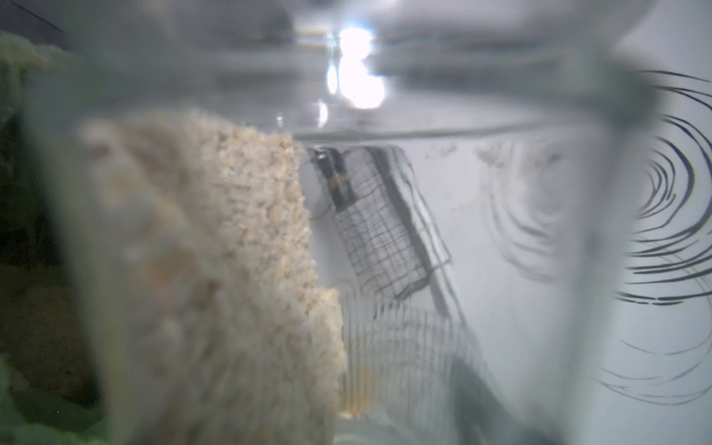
- Guess how far the surface at [635, 403] is from the lens. Measure in metres.
- 0.319 meters.
- Guess how far the surface at [290, 419] is from the lens. Measure in metres.
- 0.157 meters.
- How far is the surface at [635, 403] away from the surface at [290, 419]? Measure in metres.
- 0.449 meters.
